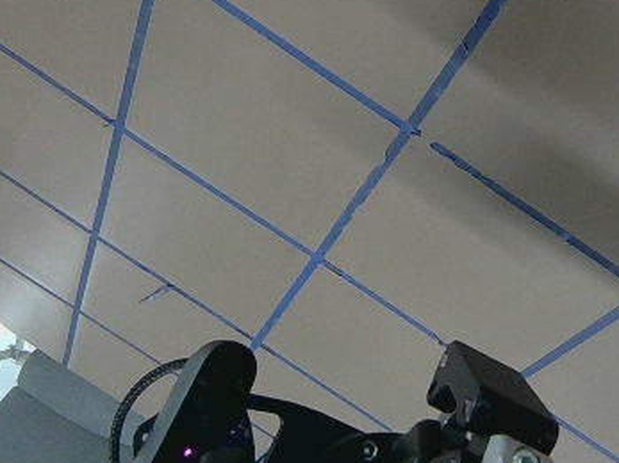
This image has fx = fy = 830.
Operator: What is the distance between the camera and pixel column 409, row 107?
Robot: ~0.646 m.
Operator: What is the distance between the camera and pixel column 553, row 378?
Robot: ~0.810 m.
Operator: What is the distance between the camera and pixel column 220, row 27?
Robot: ~0.690 m.
